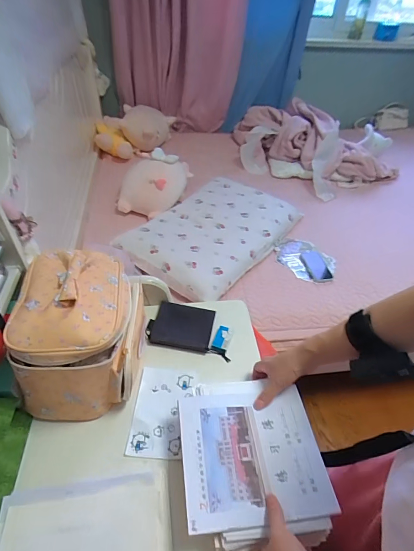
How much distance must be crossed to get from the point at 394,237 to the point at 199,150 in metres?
1.035

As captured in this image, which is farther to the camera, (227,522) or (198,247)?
(198,247)

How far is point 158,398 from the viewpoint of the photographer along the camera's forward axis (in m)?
0.570

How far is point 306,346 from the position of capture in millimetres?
484

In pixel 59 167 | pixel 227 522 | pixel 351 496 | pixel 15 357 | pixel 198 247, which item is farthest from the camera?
pixel 59 167

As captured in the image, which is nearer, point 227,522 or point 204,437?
point 227,522

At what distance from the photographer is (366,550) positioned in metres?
0.448

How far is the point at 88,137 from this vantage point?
1.489 m

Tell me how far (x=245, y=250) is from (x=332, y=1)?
1.521 metres

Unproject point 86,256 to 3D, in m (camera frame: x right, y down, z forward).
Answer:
(-0.203, -0.033, 0.554)

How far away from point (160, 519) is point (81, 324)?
0.932ft

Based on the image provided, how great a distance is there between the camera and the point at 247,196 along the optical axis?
1.339 meters

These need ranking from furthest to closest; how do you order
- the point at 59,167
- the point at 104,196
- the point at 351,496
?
the point at 104,196 > the point at 59,167 > the point at 351,496

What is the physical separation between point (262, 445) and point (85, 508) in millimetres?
255

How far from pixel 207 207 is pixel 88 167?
59.7cm

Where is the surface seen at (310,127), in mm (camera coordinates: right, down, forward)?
(489, -704, 1560)

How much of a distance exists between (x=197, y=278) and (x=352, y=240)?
2.880 ft

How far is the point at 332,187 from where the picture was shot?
4.937 ft

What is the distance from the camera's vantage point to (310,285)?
3.748 ft

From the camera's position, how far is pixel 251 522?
0.399m

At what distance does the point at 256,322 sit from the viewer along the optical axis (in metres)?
1.022

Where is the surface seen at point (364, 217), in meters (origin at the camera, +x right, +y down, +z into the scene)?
(0.732, -0.269, 1.528)

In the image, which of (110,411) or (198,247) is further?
(198,247)
